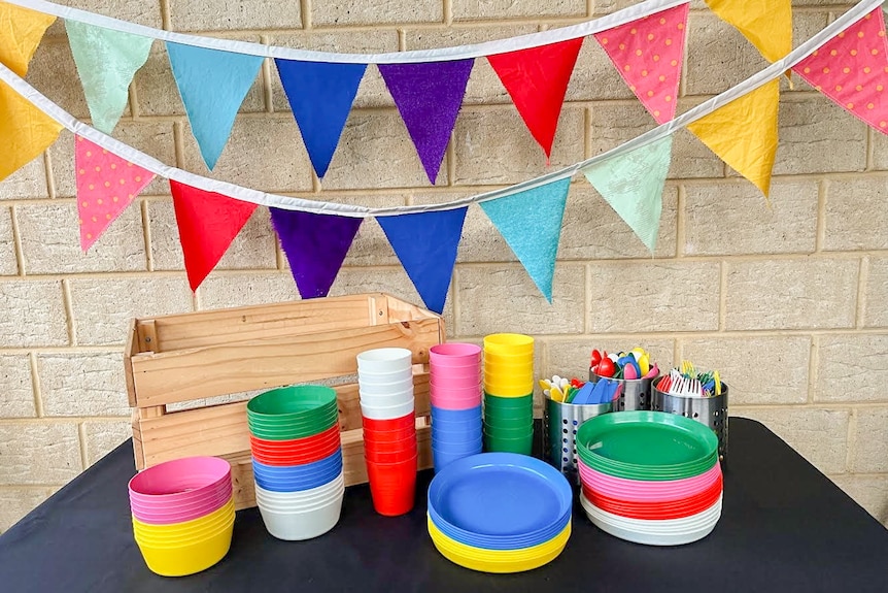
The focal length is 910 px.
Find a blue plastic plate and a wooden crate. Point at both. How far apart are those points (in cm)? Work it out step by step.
Blue plastic plate: at (500, 495), depth ≈ 118.0 cm
Wooden crate: at (263, 365), depth ≈ 122.8 cm
Difference across the image ≈ 35.7 cm
Depth difference = 122.8 − 118.0 = 4.8 cm
Total distance = √(difference across the image² + depth difference²) = √(35.7² + 4.8²) = 36.0 cm
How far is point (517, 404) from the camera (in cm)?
129.7
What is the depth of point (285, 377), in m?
1.240
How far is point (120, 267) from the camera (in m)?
1.583
